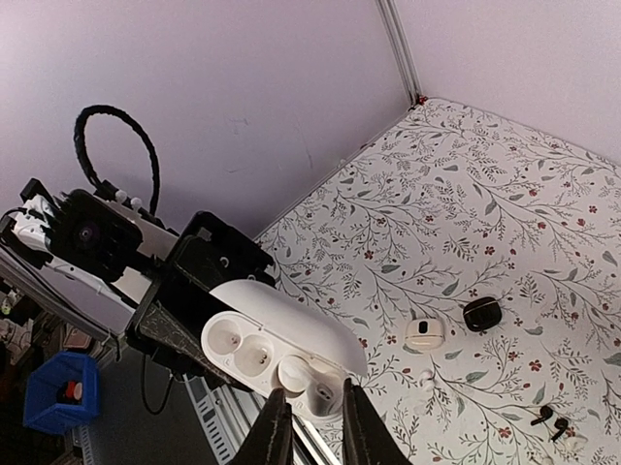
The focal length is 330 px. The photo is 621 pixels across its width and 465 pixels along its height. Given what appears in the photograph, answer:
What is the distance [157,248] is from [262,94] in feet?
1.756

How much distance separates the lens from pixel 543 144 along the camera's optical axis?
0.546m

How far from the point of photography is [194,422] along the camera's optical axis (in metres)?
0.487

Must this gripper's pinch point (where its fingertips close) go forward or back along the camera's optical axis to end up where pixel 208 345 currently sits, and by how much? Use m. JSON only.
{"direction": "forward", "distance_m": 0.027}

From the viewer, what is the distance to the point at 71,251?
0.135 m

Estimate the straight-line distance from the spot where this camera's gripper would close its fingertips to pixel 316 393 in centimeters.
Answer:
1.0

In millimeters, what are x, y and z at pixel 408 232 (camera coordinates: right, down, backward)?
(170, 4, -566)

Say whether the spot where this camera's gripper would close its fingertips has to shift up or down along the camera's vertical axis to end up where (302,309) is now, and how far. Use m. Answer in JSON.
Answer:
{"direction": "up", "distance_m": 0.025}

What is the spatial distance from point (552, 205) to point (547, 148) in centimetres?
15.6

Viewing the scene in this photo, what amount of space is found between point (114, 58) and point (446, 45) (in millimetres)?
692

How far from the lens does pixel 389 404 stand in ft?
1.303

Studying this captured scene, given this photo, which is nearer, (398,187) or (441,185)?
(441,185)

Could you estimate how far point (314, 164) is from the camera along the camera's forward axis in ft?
2.637

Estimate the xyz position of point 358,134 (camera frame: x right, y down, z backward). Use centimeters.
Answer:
(12.2, -25.1, -83.1)

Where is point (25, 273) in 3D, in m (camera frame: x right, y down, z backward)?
(-0.599, 0.091, -0.509)

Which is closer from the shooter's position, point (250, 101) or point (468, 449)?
point (468, 449)

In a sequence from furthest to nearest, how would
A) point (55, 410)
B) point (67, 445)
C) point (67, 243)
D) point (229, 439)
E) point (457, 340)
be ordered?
point (67, 445) → point (55, 410) → point (229, 439) → point (457, 340) → point (67, 243)

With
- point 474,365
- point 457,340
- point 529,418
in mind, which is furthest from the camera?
point 457,340

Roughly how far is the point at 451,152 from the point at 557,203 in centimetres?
25.3

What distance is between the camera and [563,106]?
482mm

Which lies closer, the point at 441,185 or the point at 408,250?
the point at 408,250

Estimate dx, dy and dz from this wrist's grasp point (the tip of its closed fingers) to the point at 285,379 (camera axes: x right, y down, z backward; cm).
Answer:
(-1.0, -0.1, -1.3)

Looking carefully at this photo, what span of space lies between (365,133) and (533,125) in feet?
1.402

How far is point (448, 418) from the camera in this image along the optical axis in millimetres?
352

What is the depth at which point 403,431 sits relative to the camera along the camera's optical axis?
36.6 centimetres

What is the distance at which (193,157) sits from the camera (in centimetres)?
63.4

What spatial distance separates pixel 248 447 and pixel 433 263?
493 mm
